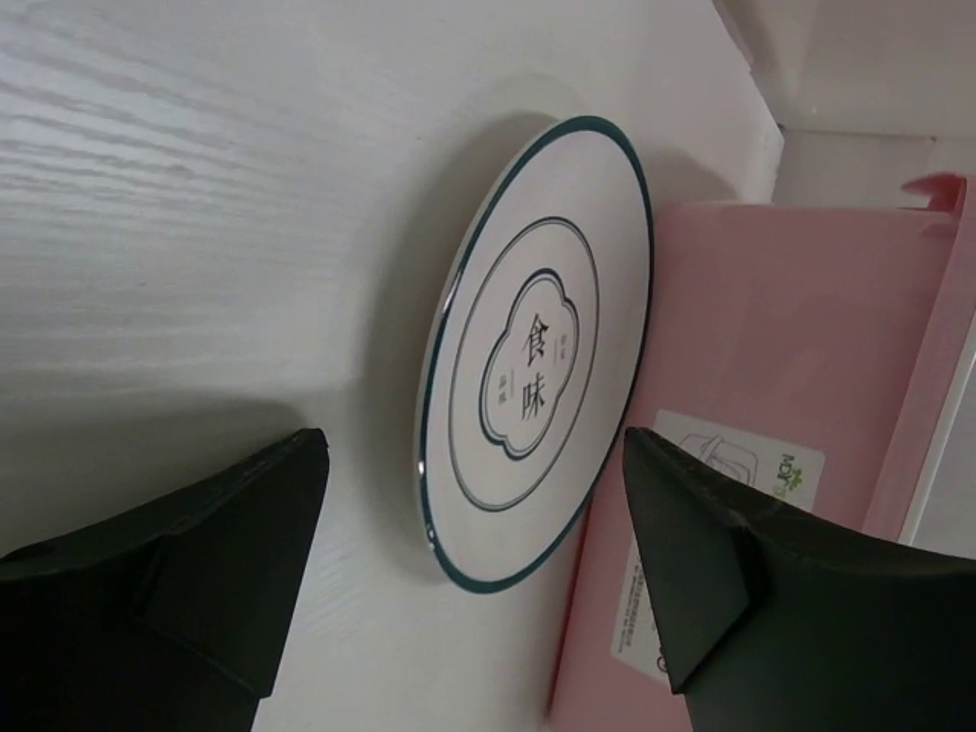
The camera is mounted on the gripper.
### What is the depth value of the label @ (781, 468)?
approx. 274 millimeters

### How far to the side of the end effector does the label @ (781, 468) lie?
right by 140 millimeters

